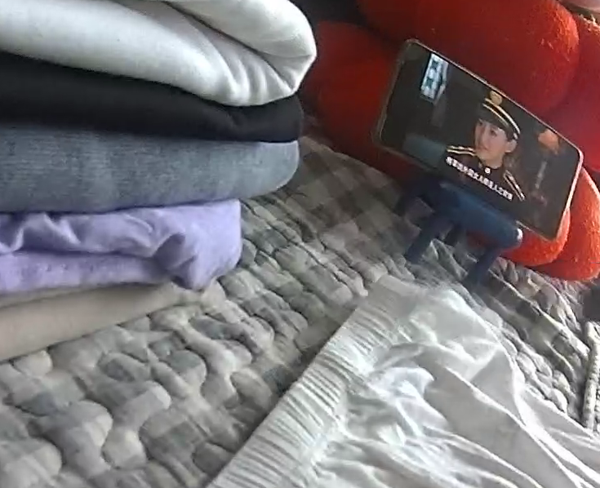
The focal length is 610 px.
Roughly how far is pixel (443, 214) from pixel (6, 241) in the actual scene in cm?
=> 28.9
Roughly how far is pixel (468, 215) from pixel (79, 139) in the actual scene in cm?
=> 28.1
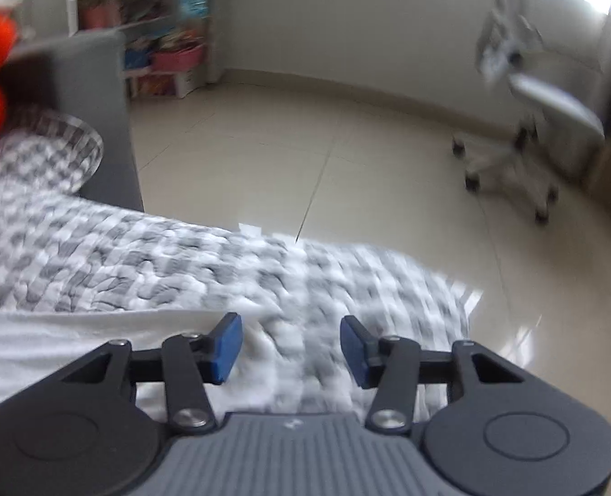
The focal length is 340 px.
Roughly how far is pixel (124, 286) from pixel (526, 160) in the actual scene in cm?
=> 135.3
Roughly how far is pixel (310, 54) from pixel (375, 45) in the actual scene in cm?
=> 36.3
